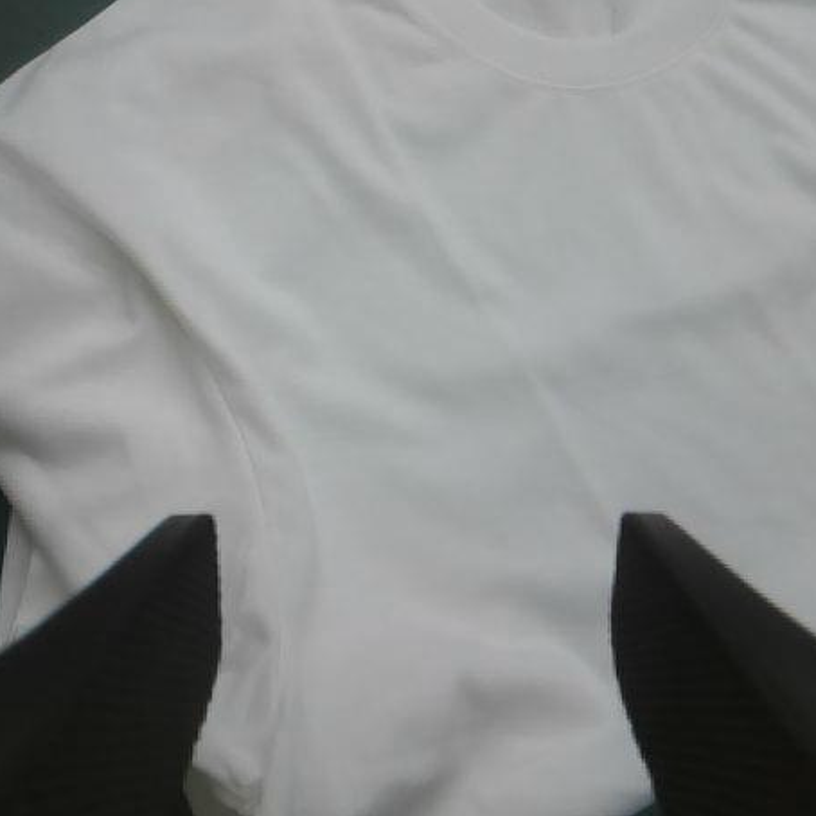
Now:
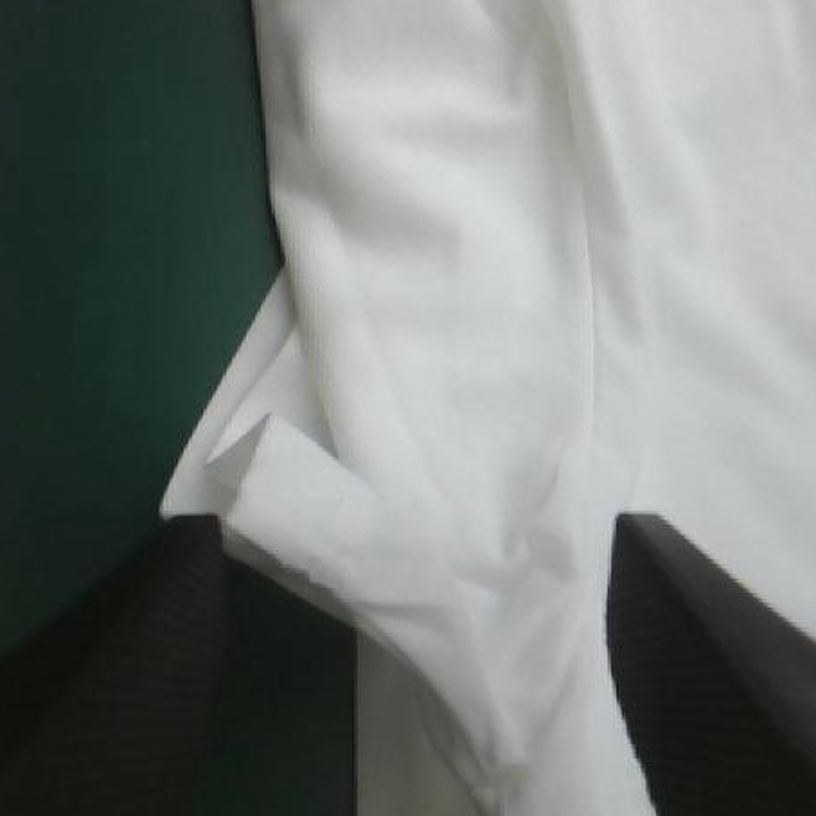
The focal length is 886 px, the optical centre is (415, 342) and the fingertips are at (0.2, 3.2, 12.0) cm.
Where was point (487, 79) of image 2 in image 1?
[107, 314]
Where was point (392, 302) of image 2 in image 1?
[93, 500]
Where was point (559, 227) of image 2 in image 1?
[199, 392]
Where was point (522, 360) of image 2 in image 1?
[202, 499]
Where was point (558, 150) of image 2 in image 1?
[177, 339]
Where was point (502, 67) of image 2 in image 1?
[115, 300]
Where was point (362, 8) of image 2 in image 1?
out of view
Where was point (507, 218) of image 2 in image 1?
[157, 403]
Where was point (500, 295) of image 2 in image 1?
[170, 460]
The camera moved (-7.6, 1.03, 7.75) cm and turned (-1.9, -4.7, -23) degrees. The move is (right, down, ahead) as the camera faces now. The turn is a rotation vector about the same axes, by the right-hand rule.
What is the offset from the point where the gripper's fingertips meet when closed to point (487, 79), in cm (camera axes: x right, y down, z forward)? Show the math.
Match in image 1: (107, 314)
Lens distortion: small
Without the rotation = (107, 314) rotated by (1.9, 4.7, 23) degrees = (224, 185)
Disparity in x = 224 - 487 = -263 px
Pixels from centre = 224 - 415 = -191 px
Depth = (focal length × move right - pixels from centre × move ahead) / disparity = (886 × (-7.6) - (-191) × 7.75) / (-263) = (-6733.6 - (-1480.25)) / (-263) = -5253.35 / (-263) = 20.0 cm
Right of the camera = (x - centre x) × depth / focal length = (487 - 415) × 20.0 / 886 = 1.6 cm
Down from the camera = (y - centre y) × depth / focal length = (79 - 342) × 20.0 / 886 = -5.9 cm
Offset = (right, down, depth) - fingertips = (1.6, -5.9, 20.0) - (0.2, 3.2, 12.0) = (1.4, -9.1, 8.0) cm
Between the fingers? no
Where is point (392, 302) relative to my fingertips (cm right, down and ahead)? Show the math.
Match in image 1: (93, 500)
Lens distortion: small
Without the rotation = (93, 500) rotated by (1.9, 4.7, 23) degrees = (143, 347)
Disparity in x = 143 - 392 = -249 px
Pixels from centre = 143 - 415 = -272 px
Depth = (focal length × move right - pixels from centre × move ahead) / disparity = (886 × (-7.6) - (-272) × 7.75) / (-249) = (-6733.6 - (-2108)) / (-249) = -4625.6 / (-249) = 18.6 cm
Right of the camera = (x - centre x) × depth / focal length = (392 - 415) × 18.6 / 886 = -0.5 cm
Down from the camera = (y - centre y) × depth / focal length = (302 - 342) × 18.6 / 886 = -0.8 cm
Offset = (right, down, depth) - fingertips = (-0.5, -0.8, 18.6) - (0.2, 3.2, 12.0) = (-0.7, -4.0, 6.6) cm
Between the fingers? no
